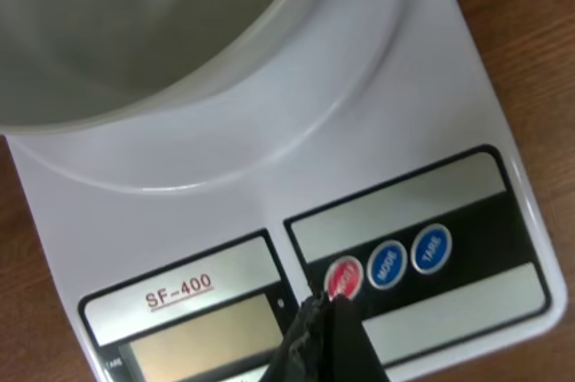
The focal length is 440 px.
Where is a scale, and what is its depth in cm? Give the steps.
Pixel: (330, 180)
Edge pixels: (51, 270), (499, 108)
Apparent span = √((499 - 51)² + (270 - 108)²) = 476 px
Actual span ≈ 15.2 cm
Distance from the camera = focal length · actual span / apparent span = 440 · 15.2 / 476 = 14.1 cm
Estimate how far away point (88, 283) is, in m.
0.140
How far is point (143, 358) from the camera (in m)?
0.141
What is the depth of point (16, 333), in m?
0.167
